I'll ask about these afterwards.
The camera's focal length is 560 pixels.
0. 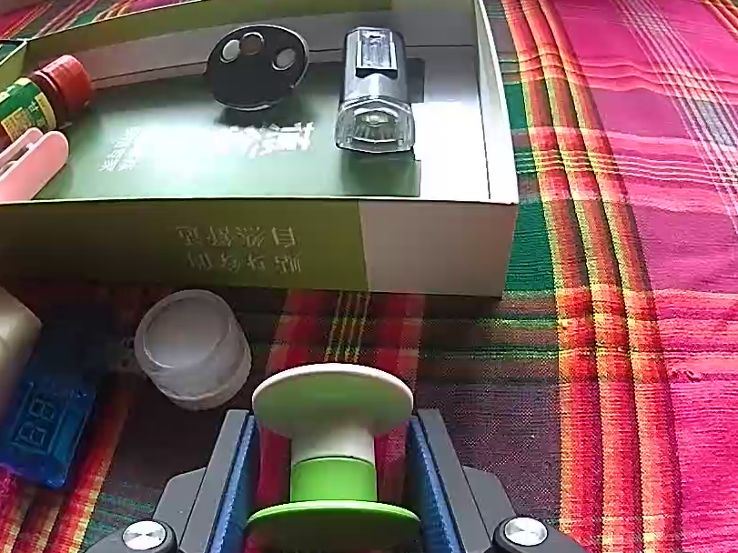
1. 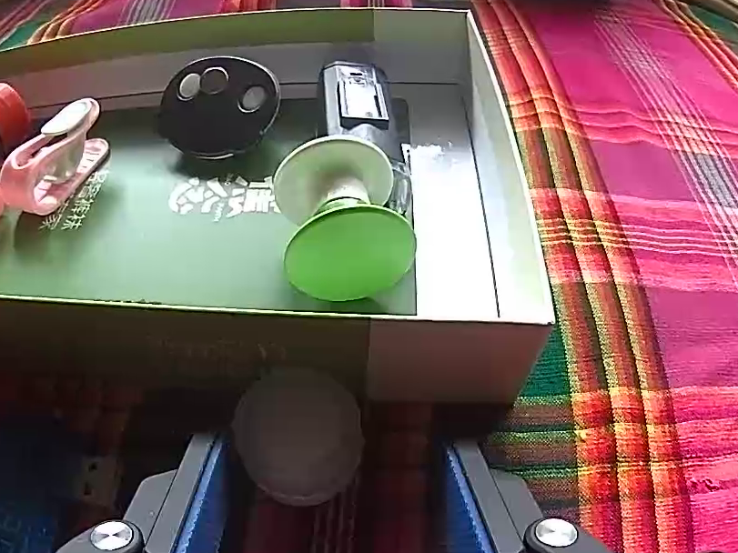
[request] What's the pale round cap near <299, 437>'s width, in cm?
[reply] About 2.9 centimeters.
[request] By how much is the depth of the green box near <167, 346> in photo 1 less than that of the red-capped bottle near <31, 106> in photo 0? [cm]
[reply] 10.0 centimeters.
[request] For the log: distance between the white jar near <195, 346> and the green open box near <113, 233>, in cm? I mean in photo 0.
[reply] About 4.5 centimeters.
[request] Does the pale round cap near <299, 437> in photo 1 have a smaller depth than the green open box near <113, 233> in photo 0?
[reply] Yes.
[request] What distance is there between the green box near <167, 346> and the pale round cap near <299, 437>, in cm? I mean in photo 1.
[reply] About 3.5 centimeters.
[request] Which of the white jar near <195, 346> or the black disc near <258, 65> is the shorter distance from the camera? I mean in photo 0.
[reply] The white jar.
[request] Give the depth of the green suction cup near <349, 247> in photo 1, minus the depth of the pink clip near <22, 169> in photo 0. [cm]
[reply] -6.4 centimeters.
